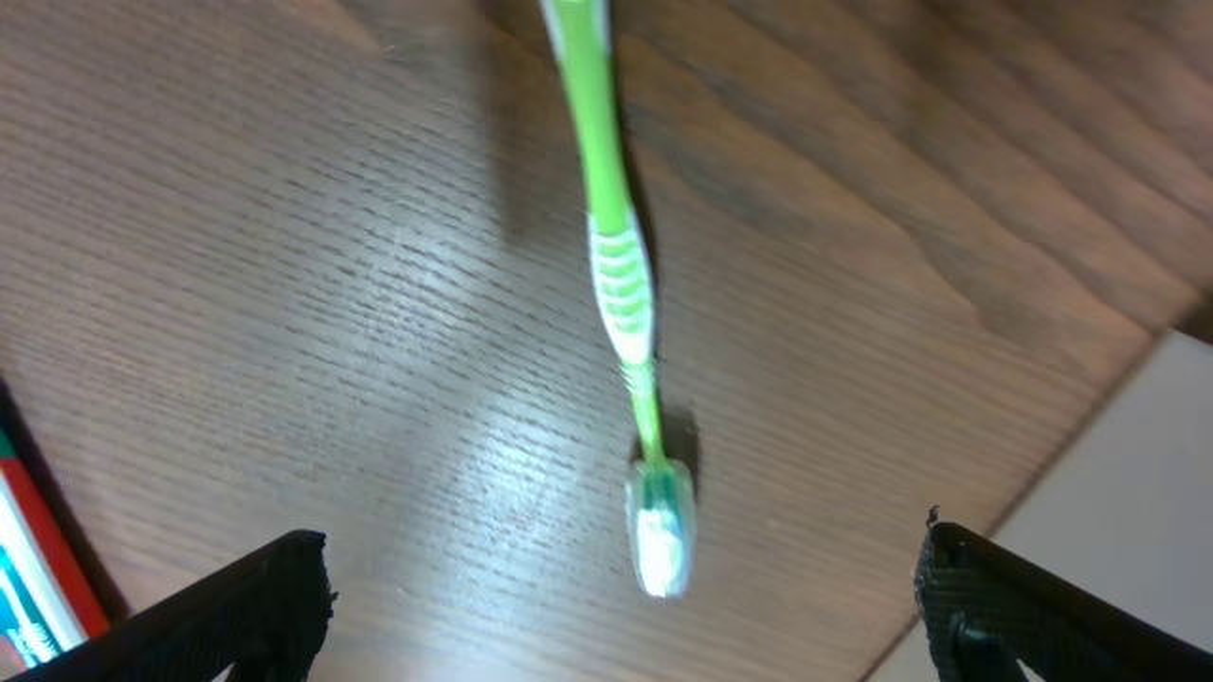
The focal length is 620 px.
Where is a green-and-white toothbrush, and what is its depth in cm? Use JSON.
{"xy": [588, 59], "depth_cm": 12.5}
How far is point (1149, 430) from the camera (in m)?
0.163
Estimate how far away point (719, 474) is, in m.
0.186
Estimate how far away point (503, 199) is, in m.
0.147
